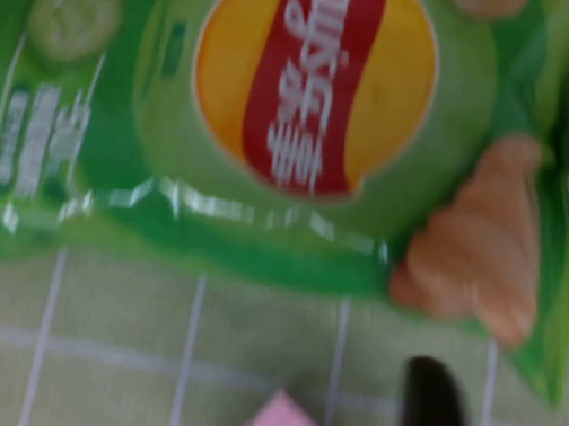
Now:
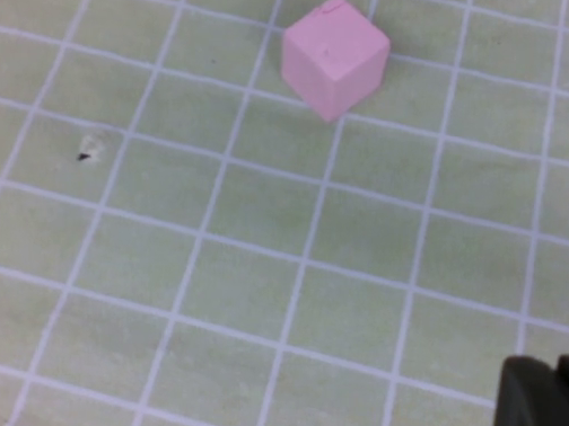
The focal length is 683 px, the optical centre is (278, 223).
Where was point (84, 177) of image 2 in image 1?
out of view
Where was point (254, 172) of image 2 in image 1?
out of view
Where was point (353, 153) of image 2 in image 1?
out of view
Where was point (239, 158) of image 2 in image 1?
out of view
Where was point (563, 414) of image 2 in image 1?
on the gripper
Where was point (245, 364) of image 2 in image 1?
out of view
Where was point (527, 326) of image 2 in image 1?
out of view
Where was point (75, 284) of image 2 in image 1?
out of view
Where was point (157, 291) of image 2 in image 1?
out of view
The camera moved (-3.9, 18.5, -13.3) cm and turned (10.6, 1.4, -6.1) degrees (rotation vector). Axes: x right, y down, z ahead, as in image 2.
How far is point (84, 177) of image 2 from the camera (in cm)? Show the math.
Match in image 1: out of view, so can't triangulate
Depth by eye ~ 32.3 cm
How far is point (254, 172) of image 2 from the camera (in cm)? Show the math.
Match in image 1: out of view, so can't triangulate
Depth by eye ~ 32.7 cm
